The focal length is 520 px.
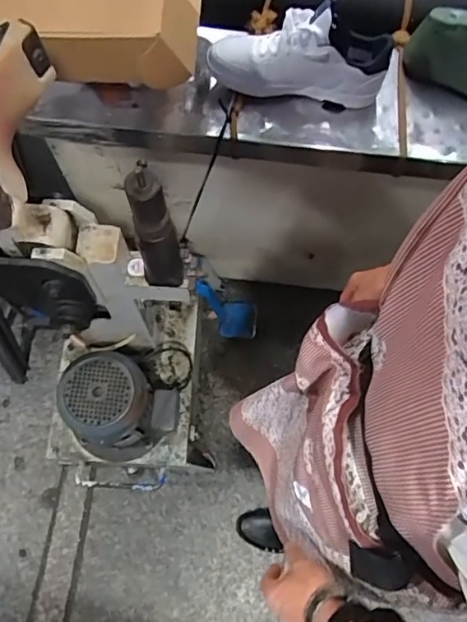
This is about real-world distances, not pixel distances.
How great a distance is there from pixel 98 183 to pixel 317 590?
2.959 feet

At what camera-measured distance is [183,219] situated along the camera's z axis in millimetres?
1156

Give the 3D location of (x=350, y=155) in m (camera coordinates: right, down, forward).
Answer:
(0.187, -0.248, 0.849)

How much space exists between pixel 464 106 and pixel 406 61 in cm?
12.1

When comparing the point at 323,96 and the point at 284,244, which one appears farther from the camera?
the point at 284,244

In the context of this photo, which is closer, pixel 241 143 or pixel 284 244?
pixel 241 143

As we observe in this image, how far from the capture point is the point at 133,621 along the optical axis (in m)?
1.209

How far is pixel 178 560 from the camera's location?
125.4cm

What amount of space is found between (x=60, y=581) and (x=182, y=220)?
2.966ft

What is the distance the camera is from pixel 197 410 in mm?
1369

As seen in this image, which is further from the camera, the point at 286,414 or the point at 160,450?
the point at 160,450

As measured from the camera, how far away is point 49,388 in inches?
55.12

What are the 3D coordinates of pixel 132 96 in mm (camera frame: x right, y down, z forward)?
(-168, -358, 877)

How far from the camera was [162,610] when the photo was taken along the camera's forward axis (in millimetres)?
1214

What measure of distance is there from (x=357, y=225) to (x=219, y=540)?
0.813 meters

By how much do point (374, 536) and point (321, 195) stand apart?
0.736 metres

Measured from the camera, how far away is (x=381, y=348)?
0.432 meters

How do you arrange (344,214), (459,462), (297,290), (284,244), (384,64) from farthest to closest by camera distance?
1. (297,290)
2. (284,244)
3. (344,214)
4. (384,64)
5. (459,462)

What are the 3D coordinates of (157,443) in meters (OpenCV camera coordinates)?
(-0.162, 0.282, 1.107)

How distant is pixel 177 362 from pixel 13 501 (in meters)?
0.573

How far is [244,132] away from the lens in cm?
84.9

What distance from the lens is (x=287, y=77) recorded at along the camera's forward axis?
0.831 meters

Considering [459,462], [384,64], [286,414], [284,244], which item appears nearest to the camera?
[459,462]
